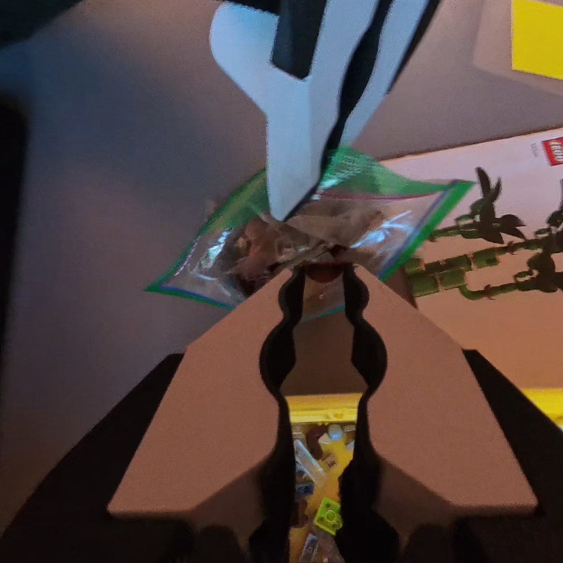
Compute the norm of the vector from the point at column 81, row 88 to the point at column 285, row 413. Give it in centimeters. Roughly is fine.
33 centimeters

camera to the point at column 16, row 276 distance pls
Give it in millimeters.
290 millimeters

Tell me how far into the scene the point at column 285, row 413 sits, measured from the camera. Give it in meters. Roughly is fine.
0.08 meters

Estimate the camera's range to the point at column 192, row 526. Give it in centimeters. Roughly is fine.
6 centimeters

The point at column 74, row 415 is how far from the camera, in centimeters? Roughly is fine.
26 centimeters

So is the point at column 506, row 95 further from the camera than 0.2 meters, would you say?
Yep

